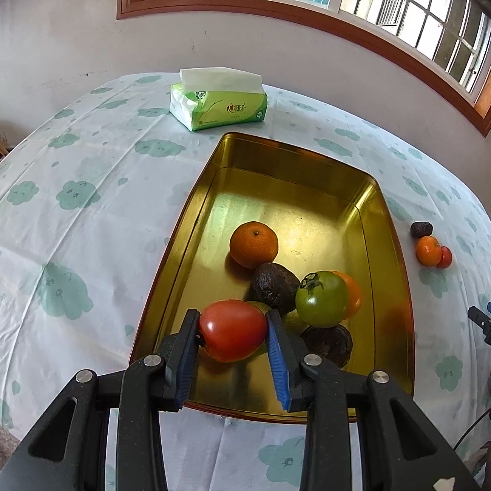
the red tomato at (233, 328) width across (mm): 31
line length the green fruit at (321, 295) to the dark fruit at (332, 343) (mm): 37
the green fruit at (321, 295) z distance from camera (mm): 129
the red tomato at (233, 328) depth estimate (mm): 103
